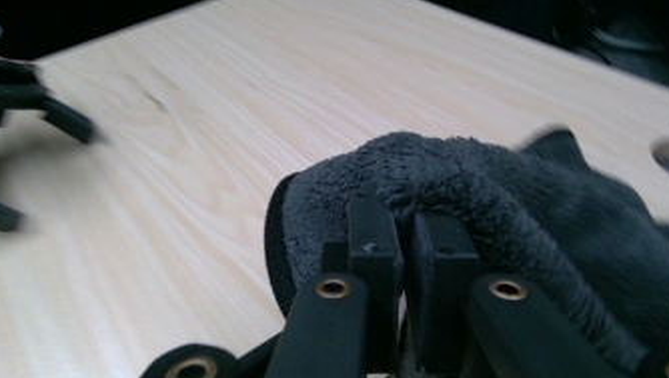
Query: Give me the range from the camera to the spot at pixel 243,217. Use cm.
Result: Approximately 30.3cm.
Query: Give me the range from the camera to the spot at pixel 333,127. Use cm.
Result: Approximately 36.7cm.
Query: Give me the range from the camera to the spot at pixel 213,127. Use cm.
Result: Approximately 38.0cm.
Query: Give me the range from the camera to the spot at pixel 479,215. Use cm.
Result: Approximately 9.4cm.
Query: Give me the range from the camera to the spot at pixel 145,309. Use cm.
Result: Approximately 25.8cm.
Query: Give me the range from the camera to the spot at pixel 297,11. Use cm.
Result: Approximately 54.1cm.
